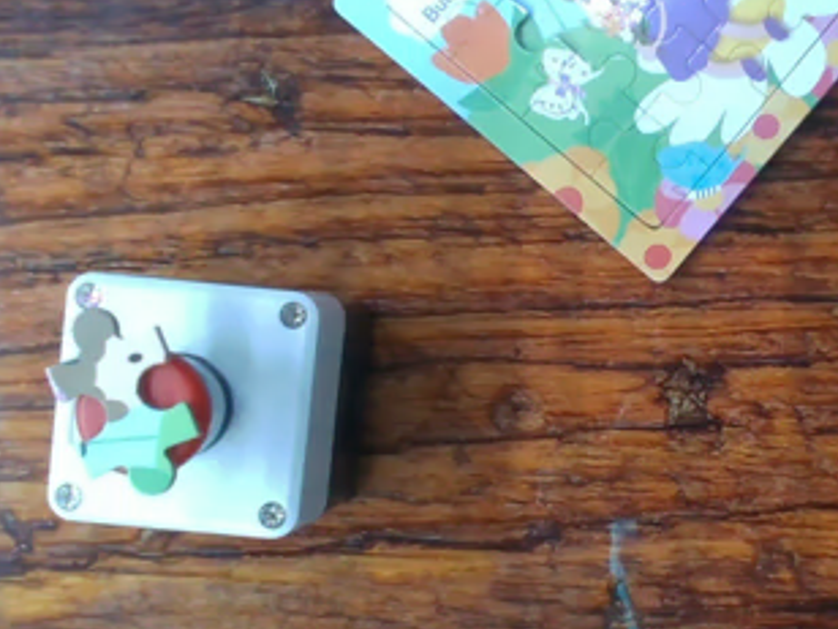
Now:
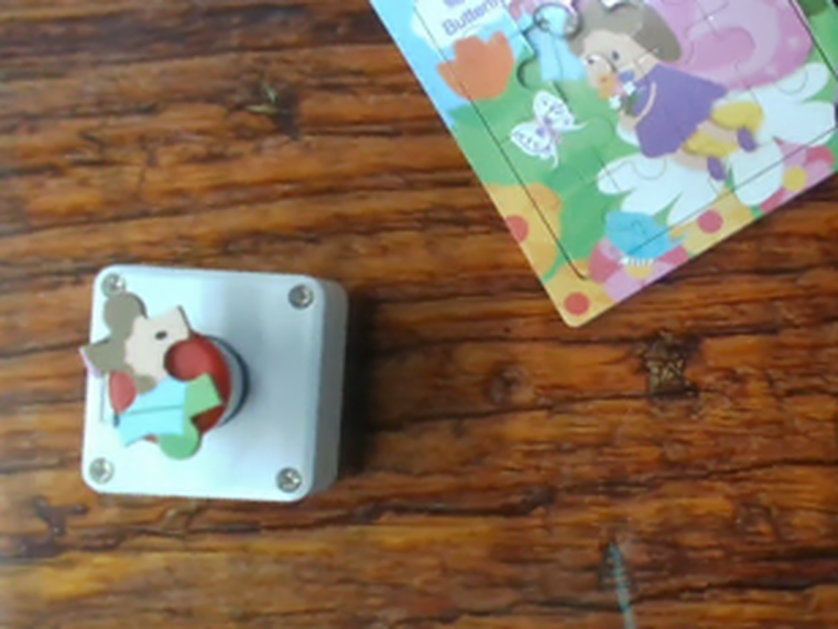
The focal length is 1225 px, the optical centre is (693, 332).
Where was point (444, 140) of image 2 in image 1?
[457, 139]
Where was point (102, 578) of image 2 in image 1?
[71, 600]
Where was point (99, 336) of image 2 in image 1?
[68, 354]
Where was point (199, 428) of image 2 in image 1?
[174, 462]
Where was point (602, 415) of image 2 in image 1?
[616, 446]
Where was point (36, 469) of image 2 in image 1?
[5, 480]
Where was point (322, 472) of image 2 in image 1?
[309, 506]
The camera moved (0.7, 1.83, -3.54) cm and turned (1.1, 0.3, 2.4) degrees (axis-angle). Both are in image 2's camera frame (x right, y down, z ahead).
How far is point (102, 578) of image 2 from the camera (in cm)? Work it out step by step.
Same point in image 1: (71, 600)
Lens distortion: small
Without the rotation = (71, 600) rotated by (-1.1, -0.3, -2.4) degrees = (72, 652)
Parallax in y = 652 - 578 = 74 px
Pixels from centre = 652 - 332 = 320 px
Depth = (focal length * move down - pixels from centre * move ahead) / parallax = (1225 * 1.83 - 320 * (-3.54)) / 74 = (2241.75 - (-1132.8)) / 74 = 3374.55 / 74 = 45.6 cm
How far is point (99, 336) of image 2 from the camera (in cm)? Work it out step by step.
Same point in image 1: (68, 354)
Lens distortion: small
Without the rotation = (68, 354) rotated by (-1.1, -0.3, -2.4) degrees = (61, 404)
Parallax in y = 404 - 336 = 68 px
Pixels from centre = 404 - 332 = 72 px
Depth = (focal length * move down - pixels from centre * move ahead) / parallax = (1225 * 1.83 - 72 * (-3.54)) / 68 = (2241.75 - (-254.88)) / 68 = 2496.63 / 68 = 36.7 cm
